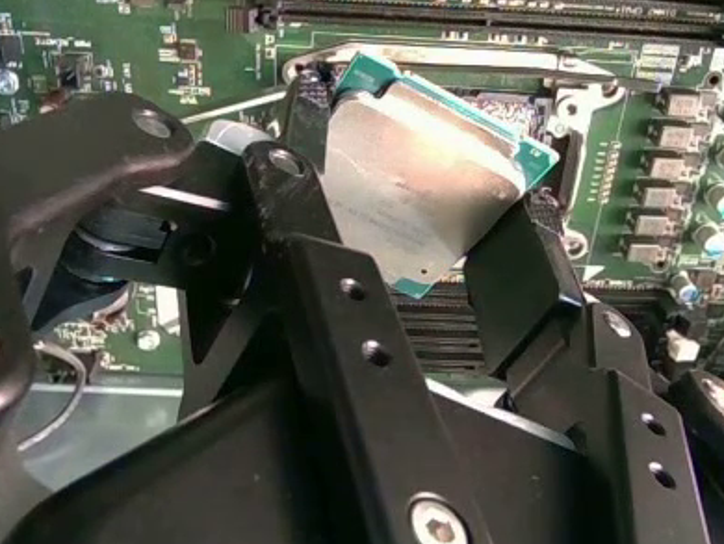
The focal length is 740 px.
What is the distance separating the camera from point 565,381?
0.112 metres

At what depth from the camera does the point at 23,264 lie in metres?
0.084

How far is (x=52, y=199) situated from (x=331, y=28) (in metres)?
0.139

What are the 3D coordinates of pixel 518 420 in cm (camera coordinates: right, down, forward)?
(2.0, 1.9, 9.6)

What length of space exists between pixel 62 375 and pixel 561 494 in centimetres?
22.7

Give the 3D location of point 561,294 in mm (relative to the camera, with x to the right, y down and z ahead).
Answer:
(34, 4, 124)

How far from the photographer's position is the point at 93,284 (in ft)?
0.363

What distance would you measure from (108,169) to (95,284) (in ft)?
0.075

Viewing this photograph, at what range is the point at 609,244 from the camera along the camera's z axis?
248 millimetres

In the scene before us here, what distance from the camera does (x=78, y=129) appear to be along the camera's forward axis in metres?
0.099

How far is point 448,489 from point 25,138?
6.7 centimetres

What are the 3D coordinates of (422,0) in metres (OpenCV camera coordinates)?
(0.017, -0.076, 0.201)

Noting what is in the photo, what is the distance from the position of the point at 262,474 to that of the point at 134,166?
0.048 metres

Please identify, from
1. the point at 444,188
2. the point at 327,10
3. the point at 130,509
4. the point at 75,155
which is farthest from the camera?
the point at 327,10

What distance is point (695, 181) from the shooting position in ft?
0.774

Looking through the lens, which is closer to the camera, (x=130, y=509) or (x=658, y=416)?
(x=130, y=509)

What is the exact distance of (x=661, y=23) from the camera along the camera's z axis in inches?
8.14

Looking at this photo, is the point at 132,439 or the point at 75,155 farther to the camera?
the point at 132,439

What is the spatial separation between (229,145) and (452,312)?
0.496 ft

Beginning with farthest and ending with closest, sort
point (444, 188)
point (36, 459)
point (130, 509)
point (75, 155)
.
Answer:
point (36, 459) → point (444, 188) → point (75, 155) → point (130, 509)

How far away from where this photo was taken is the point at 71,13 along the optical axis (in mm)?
204

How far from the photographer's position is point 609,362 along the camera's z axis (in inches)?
4.36

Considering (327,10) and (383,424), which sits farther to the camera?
(327,10)
